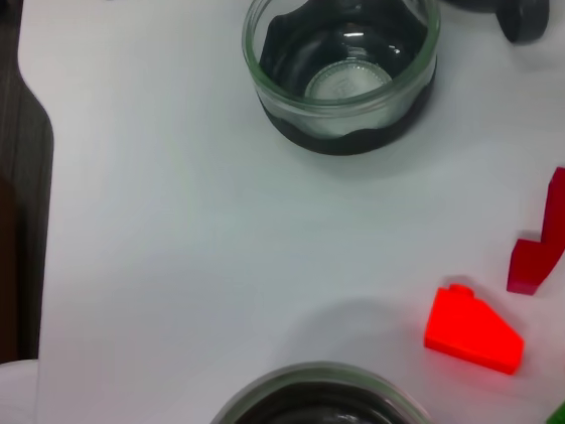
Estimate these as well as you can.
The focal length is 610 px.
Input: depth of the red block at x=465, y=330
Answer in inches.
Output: approx. 8.5 inches
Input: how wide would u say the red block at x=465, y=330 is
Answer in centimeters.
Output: approx. 2.1 centimeters
